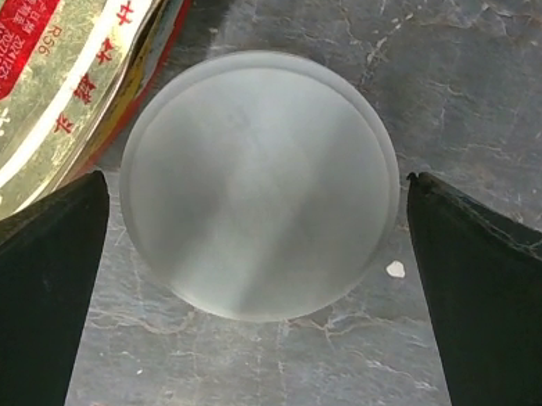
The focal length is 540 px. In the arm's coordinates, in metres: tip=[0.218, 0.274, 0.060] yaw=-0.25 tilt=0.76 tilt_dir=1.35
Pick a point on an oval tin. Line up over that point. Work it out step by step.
Oval tin: at (27, 18)
Going straight down, the gripper lands at: (255, 191)
Error right in the image ≈ -0.065 m
Error up in the image ≈ 0.048 m
Image right, in the arm's axes = (cos(yaw), sin(yaw)) = (cos(-0.25), sin(-0.25)) = (0.969, -0.247)
Image up, in the arm's axes = (-sin(yaw), cos(yaw)) = (0.247, 0.969)
Move = error right × image right + error up × image up = -0.065 × (0.969, -0.247) + 0.048 × (0.247, 0.969) = (-0.051, 0.063) m
Goal = tip + move = (0.218, 0.274) + (-0.051, 0.063) = (0.167, 0.337) m
Length of the move = √((-0.051)² + 0.063²) = 0.081 m
Lined up to begin with (within 0.02 m)? 0.081 ≥ 0.02, so no
